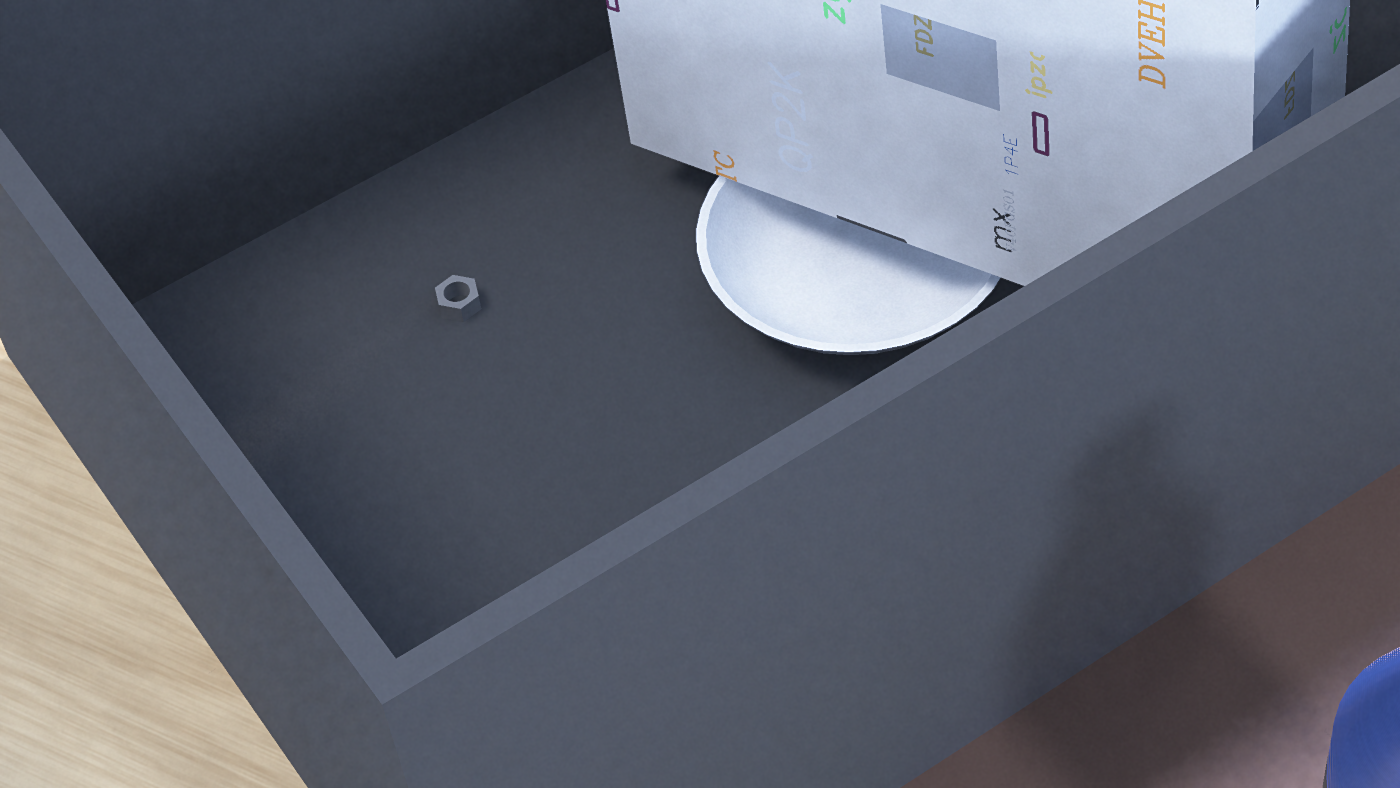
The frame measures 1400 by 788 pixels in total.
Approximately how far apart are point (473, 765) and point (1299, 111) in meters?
0.296

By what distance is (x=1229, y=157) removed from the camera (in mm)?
758

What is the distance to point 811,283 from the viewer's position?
35.05 inches

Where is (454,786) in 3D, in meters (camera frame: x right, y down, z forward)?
(-0.056, 0.090, 0.648)

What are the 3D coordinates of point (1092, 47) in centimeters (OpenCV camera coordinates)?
(10.5, -9.3, 76.2)

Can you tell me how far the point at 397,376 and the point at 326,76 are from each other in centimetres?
9.9

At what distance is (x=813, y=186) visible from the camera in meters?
0.871

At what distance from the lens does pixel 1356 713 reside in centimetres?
64.3

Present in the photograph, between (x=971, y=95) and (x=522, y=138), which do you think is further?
(x=522, y=138)

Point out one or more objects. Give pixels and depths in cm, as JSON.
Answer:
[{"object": "nut", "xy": [454, 290], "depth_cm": 90.2}]

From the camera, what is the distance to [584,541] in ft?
2.756

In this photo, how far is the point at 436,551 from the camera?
0.842 metres

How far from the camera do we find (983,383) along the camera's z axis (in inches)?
26.35

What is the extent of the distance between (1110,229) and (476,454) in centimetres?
20.4

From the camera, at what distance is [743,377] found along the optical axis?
874 mm

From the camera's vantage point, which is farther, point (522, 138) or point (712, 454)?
point (522, 138)

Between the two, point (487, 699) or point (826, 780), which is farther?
point (826, 780)

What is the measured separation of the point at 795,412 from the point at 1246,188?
0.216 meters
